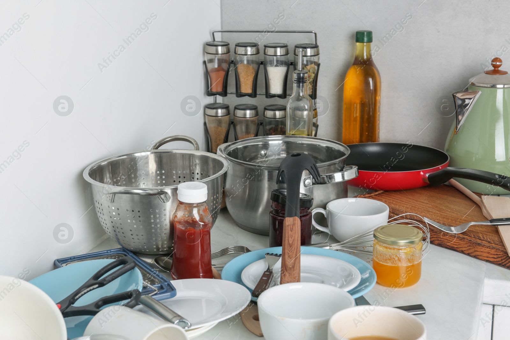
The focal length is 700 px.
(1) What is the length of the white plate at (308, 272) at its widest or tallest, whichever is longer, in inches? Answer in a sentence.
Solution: The estimated length of the white plate at (308, 272) is 7.7 in.
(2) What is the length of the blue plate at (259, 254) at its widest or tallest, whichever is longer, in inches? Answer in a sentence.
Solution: The estimated length of the blue plate at (259, 254) is 9.9 in.
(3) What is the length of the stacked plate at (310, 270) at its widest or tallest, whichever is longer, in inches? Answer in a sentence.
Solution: The estimated length of the stacked plate at (310, 270) is 9.9 in.
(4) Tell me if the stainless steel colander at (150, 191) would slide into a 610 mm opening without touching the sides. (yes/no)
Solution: yes
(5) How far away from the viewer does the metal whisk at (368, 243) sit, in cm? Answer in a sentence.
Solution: The metal whisk at (368, 243) appears at a camera distance of 131.1 cm.
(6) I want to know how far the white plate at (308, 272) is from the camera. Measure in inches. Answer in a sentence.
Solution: From where the picture was taken, the white plate at (308, 272) is about 46.9 in away.
